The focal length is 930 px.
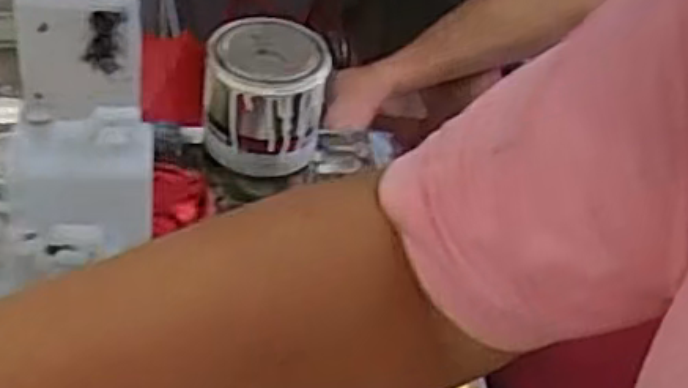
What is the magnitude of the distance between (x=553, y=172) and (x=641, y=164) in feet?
0.095

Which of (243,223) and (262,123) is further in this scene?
(262,123)

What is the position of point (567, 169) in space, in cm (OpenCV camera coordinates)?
(7.6, -0.9, 32.2)

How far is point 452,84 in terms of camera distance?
1.635 metres

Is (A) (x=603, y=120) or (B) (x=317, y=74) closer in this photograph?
(A) (x=603, y=120)

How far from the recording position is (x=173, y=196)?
778 millimetres

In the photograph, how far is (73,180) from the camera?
1.915ft

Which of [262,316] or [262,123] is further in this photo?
[262,123]

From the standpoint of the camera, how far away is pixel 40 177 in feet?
1.878

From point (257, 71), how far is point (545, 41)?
966mm

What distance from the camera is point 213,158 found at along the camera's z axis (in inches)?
34.42

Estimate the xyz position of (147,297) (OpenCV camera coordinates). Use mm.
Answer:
(-61, 32, 284)

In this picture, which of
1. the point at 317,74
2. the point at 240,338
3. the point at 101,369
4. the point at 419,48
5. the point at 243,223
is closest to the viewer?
the point at 101,369

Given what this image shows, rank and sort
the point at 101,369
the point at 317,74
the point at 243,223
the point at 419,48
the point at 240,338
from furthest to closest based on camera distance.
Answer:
the point at 419,48 > the point at 317,74 > the point at 243,223 > the point at 240,338 > the point at 101,369

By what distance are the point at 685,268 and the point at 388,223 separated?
0.339 feet

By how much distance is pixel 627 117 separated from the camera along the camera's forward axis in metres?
0.310

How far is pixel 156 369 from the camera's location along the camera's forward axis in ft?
0.913

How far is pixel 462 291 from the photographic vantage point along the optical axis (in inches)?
13.42

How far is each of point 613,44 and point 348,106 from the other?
4.170 feet

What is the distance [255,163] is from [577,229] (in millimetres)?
546

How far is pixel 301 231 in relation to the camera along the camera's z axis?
0.332m

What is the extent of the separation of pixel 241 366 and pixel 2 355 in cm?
7.7

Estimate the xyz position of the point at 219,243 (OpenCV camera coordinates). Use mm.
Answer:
(-43, 17, 316)
